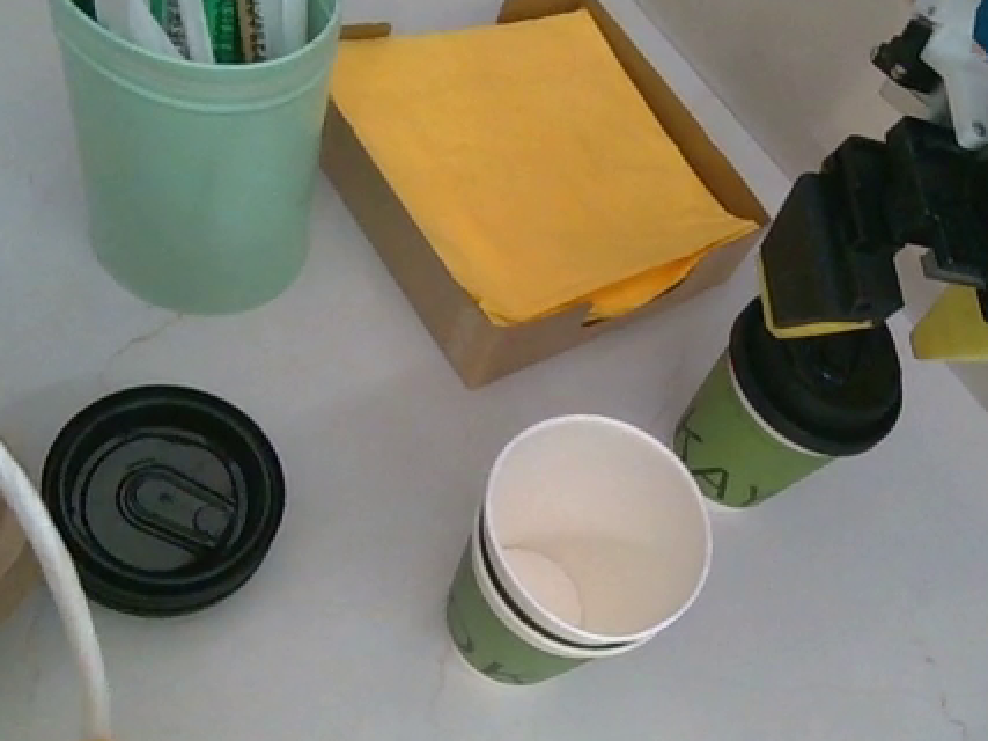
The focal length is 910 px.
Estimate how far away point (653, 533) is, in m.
0.363
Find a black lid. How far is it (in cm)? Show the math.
Location: (165, 485)
Endpoints: (122, 392), (216, 601)
Span in pixels = √((216 − 122)² + (601 − 392)²) = 229 px
True span ≈ 9.2 cm
Depth = focal length × true span ÷ span in pixels = 910 × 9.2 ÷ 229 = 36.6 cm
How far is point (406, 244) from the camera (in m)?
0.471
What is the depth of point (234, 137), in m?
0.359
